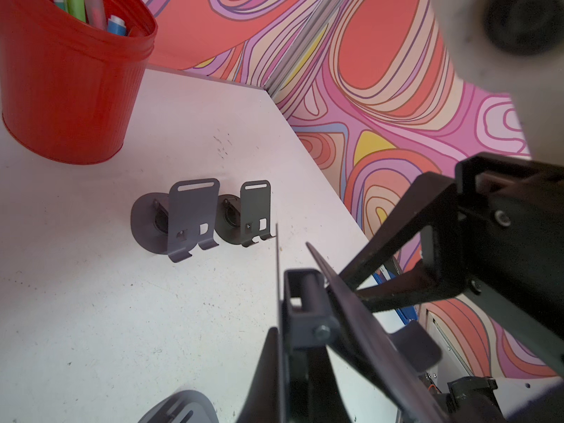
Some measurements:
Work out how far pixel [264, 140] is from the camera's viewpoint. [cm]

55.5

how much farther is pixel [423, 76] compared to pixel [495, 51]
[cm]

46.2

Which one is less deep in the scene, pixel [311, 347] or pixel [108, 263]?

pixel [311, 347]

